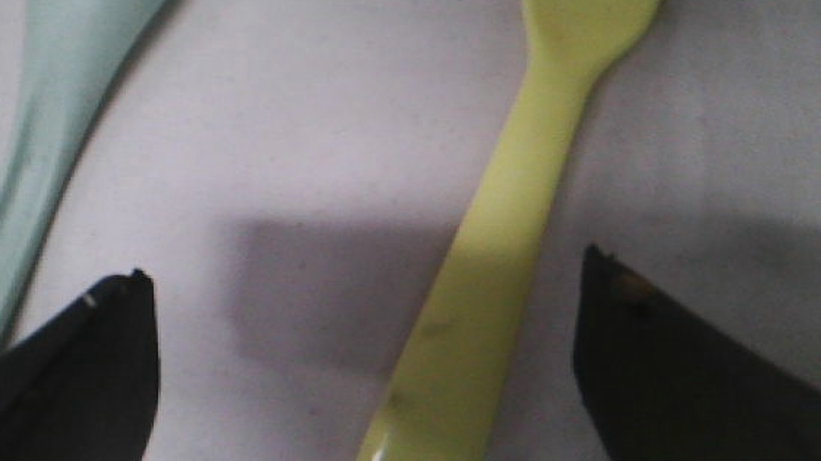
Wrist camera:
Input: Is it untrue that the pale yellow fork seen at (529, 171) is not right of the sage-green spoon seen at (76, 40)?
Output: yes
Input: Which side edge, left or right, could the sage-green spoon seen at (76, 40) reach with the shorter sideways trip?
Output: left
